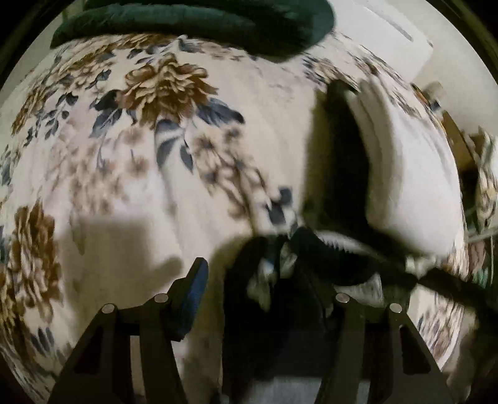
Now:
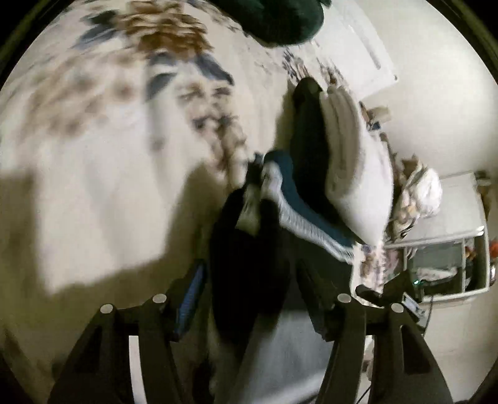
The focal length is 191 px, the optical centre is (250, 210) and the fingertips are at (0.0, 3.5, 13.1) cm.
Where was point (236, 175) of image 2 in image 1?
[258, 219]
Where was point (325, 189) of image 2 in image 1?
[366, 214]
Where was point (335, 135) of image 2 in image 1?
[371, 139]
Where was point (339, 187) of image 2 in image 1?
[377, 211]
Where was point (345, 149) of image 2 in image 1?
[382, 156]
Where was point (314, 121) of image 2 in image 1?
[348, 129]
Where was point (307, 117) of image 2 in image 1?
[340, 127]
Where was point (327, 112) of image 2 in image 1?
[359, 116]
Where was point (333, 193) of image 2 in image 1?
[373, 219]
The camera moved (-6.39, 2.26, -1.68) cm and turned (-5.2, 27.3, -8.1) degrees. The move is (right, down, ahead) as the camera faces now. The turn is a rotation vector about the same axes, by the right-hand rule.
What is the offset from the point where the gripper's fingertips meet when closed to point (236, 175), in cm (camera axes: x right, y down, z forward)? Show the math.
Match in image 1: (258, 219)
Lens distortion: small
Without the rotation = (258, 219) rotated by (5.2, -27.3, 8.1) degrees = (161, 196)
Parallax in x = 161 - 236 = -75 px
Pixels from centre = 161 - 250 = -89 px
Depth = (focal length * move right - pixels from centre * move ahead) / parallax = (191 * (-6.39) - (-89) * (-1.68)) / (-75) = (-1220.49 - 149.52) / (-75) = -1370.01 / (-75) = 18.3 cm
Right of the camera ~ -1.3 cm
Down from the camera ~ -3.5 cm
Offset = (right, down, depth) - fingertips = (-1.3, -3.5, 18.3) - (0.0, 3.5, 13.1) = (-1.3, -7.0, 5.2) cm
Between the fingers? no
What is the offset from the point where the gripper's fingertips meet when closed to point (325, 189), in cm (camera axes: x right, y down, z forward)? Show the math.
Match in image 1: (366, 214)
Lens distortion: too large to triangulate
Estimated depth ~ 21.8 cm
Right of the camera ~ 9.1 cm
Down from the camera ~ -2.6 cm
Offset = (right, down, depth) - fingertips = (9.1, -2.6, 21.8) - (0.0, 3.5, 13.1) = (9.1, -6.1, 8.7) cm
Between the fingers? no
